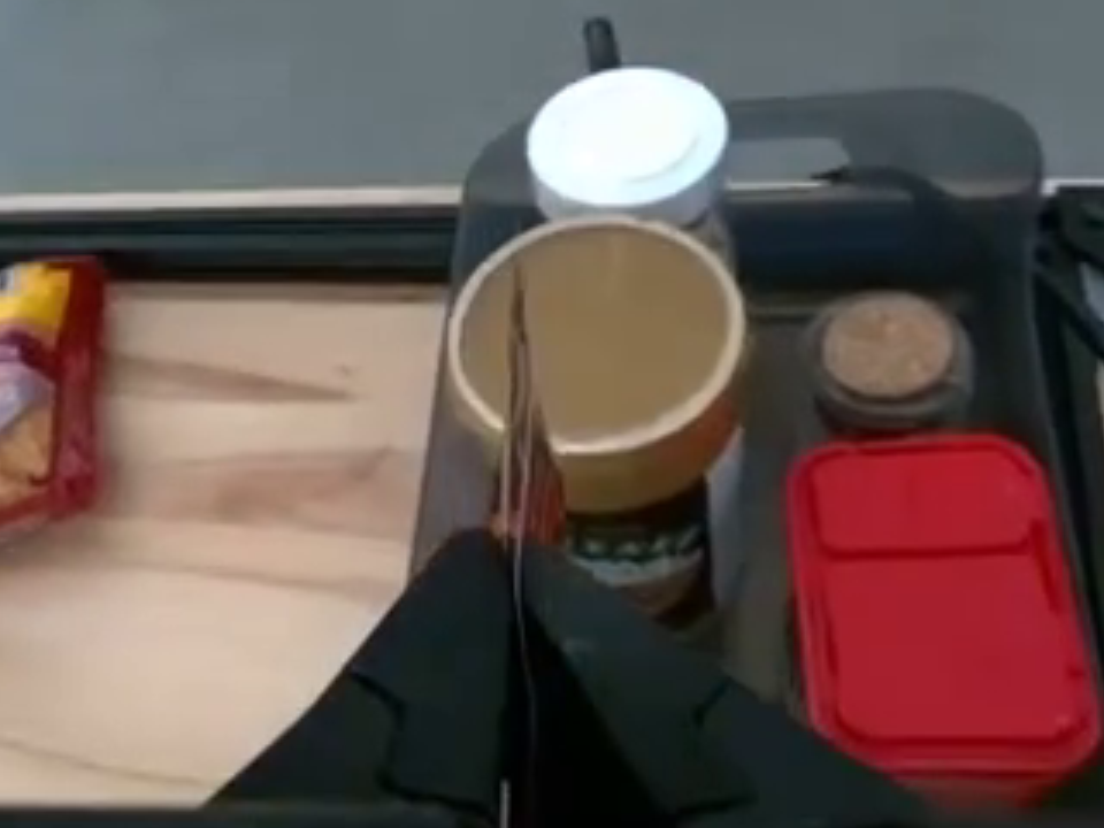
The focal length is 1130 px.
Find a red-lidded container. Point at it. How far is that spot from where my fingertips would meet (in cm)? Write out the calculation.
Where the fingertips would meet: pixel (510, 582), depth ≈ 10.9 cm
Red-lidded container: pixel (947, 681), depth ≈ 20.6 cm
Forward = object depth - fingertip depth = 20.6 - 10.9 = 9.7 cm
Right of the fingertips ≈ 9.0 cm
Down from the fingertips ≈ 3.5 cm
Total distance = √(forward² + right² + down²) = √(9.7² + 9.0² + 3.5²) = 13.7 cm
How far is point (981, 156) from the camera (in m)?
0.283
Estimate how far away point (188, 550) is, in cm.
35.8
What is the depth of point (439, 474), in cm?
25.3
